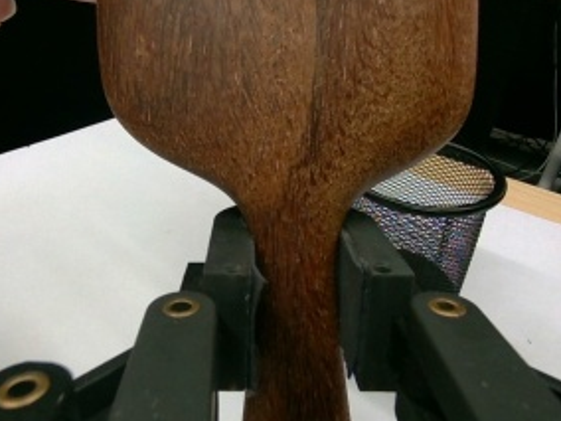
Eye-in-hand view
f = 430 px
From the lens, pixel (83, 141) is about 19.0 inches away.
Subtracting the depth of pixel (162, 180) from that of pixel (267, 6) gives -13.0 inches.
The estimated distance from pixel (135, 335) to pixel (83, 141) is 12.0 inches.
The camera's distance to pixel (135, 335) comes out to 10.3 inches.
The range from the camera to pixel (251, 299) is 3.0 inches.
